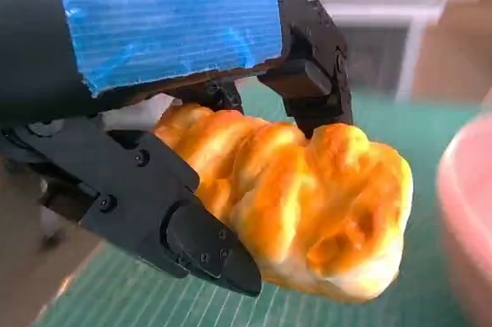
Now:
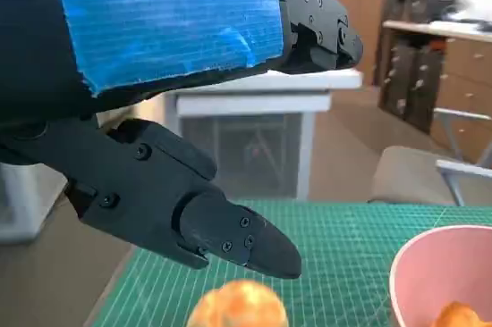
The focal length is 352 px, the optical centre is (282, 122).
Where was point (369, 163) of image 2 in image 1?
[485, 86]
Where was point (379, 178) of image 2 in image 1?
[490, 97]
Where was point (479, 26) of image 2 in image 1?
out of view
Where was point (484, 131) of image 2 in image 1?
out of view
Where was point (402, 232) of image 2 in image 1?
out of view
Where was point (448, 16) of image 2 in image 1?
out of view
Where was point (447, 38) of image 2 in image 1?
out of view
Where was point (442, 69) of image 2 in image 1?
out of view
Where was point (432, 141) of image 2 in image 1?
out of view
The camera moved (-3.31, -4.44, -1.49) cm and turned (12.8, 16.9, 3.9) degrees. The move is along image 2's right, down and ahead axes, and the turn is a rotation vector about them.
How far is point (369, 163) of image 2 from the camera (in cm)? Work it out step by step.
Same point in image 1: (485, 86)
Lens distortion: small
Corrected for the turn = (485, 86) rotated by (-12.8, -16.9, -3.9) degrees = (363, 156)
Parallax in y = 156 − 163 = -7 px, too small to triangulate
Depth ≈ 236.0 cm
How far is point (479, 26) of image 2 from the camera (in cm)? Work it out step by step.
Same point in image 1: out of view, so can't triangulate
Depth ≈ 263.1 cm
